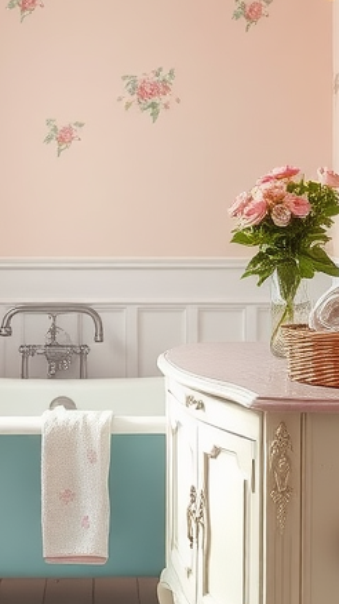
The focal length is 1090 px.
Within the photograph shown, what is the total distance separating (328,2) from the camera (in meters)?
3.93

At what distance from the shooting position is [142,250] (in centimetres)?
392

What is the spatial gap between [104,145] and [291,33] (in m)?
0.76

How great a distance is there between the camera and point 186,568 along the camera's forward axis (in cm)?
259

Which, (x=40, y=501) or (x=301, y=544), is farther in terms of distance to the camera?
(x=40, y=501)

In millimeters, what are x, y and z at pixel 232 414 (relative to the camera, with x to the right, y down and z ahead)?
(129, 233, 2272)

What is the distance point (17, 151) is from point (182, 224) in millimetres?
642

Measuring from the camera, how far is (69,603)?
11.0 feet

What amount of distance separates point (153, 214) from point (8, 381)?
79 cm

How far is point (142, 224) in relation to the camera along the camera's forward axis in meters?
3.91

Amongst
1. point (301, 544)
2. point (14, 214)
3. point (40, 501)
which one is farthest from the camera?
point (14, 214)

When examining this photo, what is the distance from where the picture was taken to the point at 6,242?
3.88m

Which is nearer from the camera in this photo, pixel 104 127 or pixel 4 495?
pixel 4 495

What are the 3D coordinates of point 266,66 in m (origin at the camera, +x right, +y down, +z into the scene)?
(0.34, -0.83, 3.92)

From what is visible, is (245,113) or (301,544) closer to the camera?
(301,544)

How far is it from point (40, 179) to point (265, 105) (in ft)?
2.74

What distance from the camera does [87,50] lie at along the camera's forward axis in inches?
153

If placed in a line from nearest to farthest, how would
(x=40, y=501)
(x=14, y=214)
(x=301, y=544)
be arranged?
(x=301, y=544), (x=40, y=501), (x=14, y=214)

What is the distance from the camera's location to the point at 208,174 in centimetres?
392

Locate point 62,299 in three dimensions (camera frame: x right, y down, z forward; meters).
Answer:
(-0.38, -0.01, 3.89)

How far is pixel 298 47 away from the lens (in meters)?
3.92

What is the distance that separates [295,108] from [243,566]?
2113 mm

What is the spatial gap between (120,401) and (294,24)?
4.79ft
